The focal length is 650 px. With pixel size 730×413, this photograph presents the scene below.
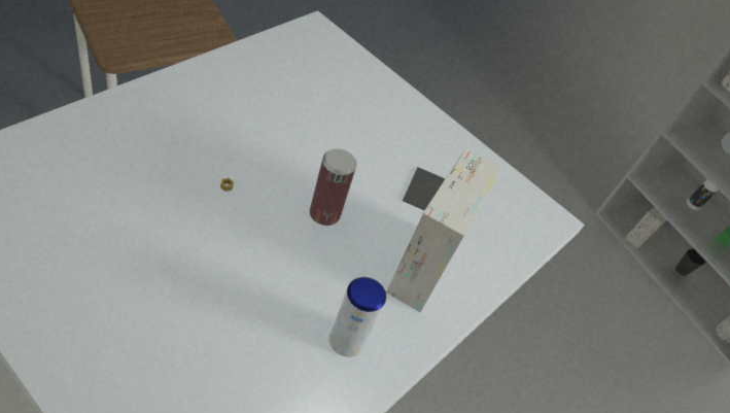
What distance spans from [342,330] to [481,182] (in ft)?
0.927

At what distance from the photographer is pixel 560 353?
7.065ft

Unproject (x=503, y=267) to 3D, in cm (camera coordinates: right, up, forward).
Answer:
(23.3, -10.2, 108.8)

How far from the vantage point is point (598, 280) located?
2.399m

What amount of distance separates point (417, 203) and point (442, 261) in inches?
9.87

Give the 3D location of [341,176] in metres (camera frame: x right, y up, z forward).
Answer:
(-0.035, 0.044, 0.963)

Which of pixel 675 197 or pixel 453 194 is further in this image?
pixel 675 197

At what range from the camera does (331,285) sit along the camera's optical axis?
98.6cm

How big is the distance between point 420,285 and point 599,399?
140.2 centimetres

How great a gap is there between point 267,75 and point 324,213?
377mm

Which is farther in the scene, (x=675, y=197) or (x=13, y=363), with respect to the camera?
(x=675, y=197)

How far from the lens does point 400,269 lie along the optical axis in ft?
3.111

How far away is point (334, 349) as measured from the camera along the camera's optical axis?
912mm

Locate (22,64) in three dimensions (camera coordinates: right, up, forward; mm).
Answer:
(-1304, 540, 2438)

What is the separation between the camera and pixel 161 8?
2.099 m

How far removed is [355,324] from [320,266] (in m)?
0.181

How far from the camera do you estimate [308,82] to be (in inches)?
50.29

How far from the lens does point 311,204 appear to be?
104.7 cm

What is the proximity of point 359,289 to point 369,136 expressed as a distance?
455 millimetres

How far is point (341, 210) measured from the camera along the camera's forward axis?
1.040m
